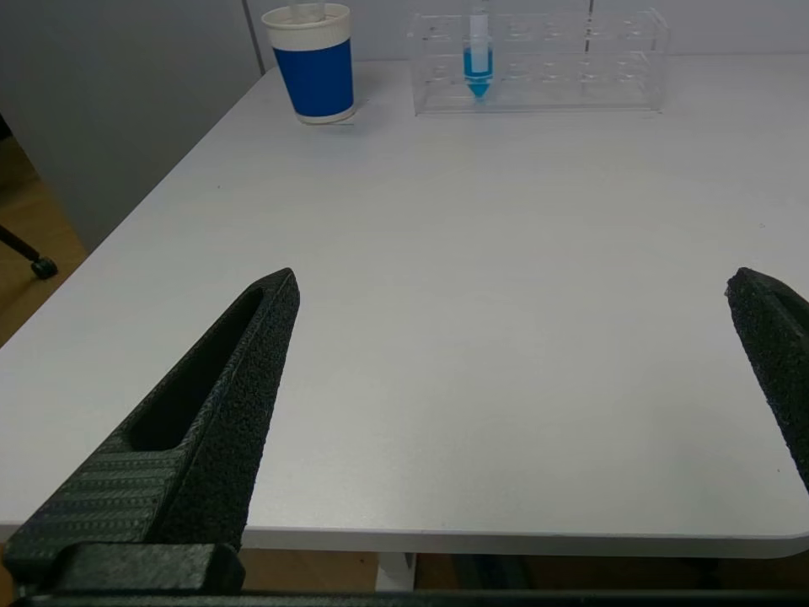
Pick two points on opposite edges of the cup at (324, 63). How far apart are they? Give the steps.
Actual span ≈ 6.7 cm
Edge pixels: (279, 66), (352, 62)
Apparent span = √((352 - 279)² + (66 - 62)²) = 73 px
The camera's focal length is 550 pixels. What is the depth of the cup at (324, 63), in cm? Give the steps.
Depth = focal length · actual span / apparent span = 550 · 6.7 / 73 = 50.5 cm
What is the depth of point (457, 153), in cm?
47.6
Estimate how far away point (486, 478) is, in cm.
23.4
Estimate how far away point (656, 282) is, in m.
0.330
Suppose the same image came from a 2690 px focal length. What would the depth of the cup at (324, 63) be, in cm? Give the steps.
Depth = focal length · actual span / apparent span = 2690 · 6.7 / 73 = 246.9 cm
